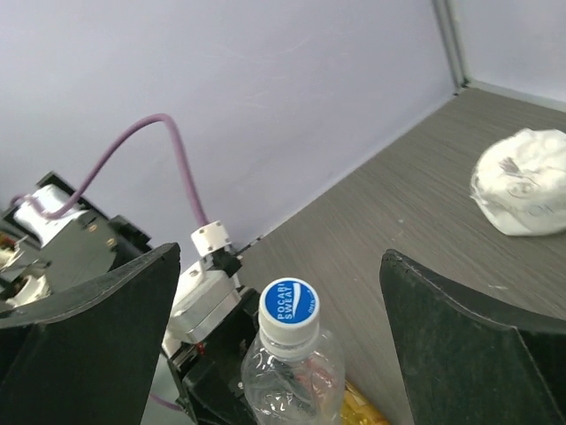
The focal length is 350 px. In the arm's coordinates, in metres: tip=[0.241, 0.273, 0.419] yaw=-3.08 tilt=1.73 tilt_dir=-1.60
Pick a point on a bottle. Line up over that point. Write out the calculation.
Bottle: at (294, 374)
Spot straight below the gripper: (312, 296)
Offset right in the image ≈ -0.030 m
Offset up in the image ≈ -0.016 m
Image right, in the arm's axes = (cos(yaw), sin(yaw)) = (cos(-3.08), sin(-3.08)) = (-0.998, -0.062)
Image up, in the arm's axes = (-sin(yaw), cos(yaw)) = (0.062, -0.998)
Move = offset right · image right + offset up · image up = -0.030 · (-0.998, -0.062) + (-0.016) · (0.062, -0.998) = (0.029, 0.018) m
New position = tip + move = (0.241, 0.273) + (0.029, 0.018) = (0.270, 0.291) m
Length of the move = √(0.029² + 0.018²) = 0.034 m
Lined up before moving (within 0.02 m)? 0.034 ≥ 0.02, so no
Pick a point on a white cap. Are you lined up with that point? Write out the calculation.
White cap: at (289, 305)
Spot straight below the gripper: (312, 296)
Offset right in the image ≈ -0.011 m
Offset up in the image ≈ -0.003 m
Image right, in the arm's axes = (cos(yaw), sin(yaw)) = (cos(-3.08), sin(-3.08)) = (-0.998, -0.062)
Image up, in the arm's axes = (-sin(yaw), cos(yaw)) = (0.062, -0.998)
Move = offset right · image right + offset up · image up = -0.011 · (-0.998, -0.062) + (-0.003) · (0.062, -0.998) = (0.011, 0.004) m
New position = tip + move = (0.241, 0.273) + (0.011, 0.004) = (0.252, 0.277) m
Length of the move = √(0.011² + 0.004²) = 0.012 m
Lined up (within 0.02 m)? 0.012 < 0.02, so yes
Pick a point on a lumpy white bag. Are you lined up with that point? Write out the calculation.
Lumpy white bag: at (517, 186)
Spot straight below the gripper: (312, 296)
Offset right in the image ≈ 0.198 m
Offset up in the image ≈ 0.271 m
Image right, in the arm's axes = (cos(yaw), sin(yaw)) = (cos(-3.08), sin(-3.08)) = (-0.998, -0.062)
Image up, in the arm's axes = (-sin(yaw), cos(yaw)) = (0.062, -0.998)
Move = offset right · image right + offset up · image up = 0.198 · (-0.998, -0.062) + 0.271 · (0.062, -0.998) = (-0.181, -0.283) m
New position = tip + move = (0.241, 0.273) + (-0.181, -0.283) = (0.060, -0.010) m
Length of the move = √((-0.181)² + (-0.283)²) = 0.336 m
Lined up (within 0.02 m)? 0.336 ≥ 0.02, so no
